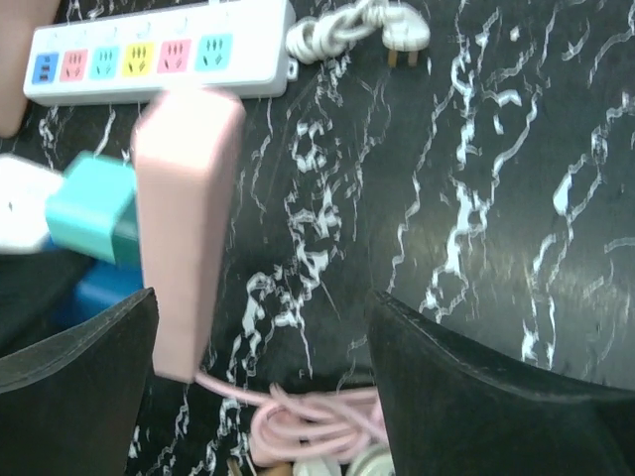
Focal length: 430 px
Alignment check: must the white socket strip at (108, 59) move left or right in the picture to be in line with the fixed gripper?
Right.
To be at the slim pink bar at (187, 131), must the white socket strip go farther from the camera or closer to it?
Closer.
Using the white socket strip as the origin, is the slim pink bar up or down along the image's vertical axis?
Down.
Quick one: left or right to back the gripper off from the slim pink bar?
Right.
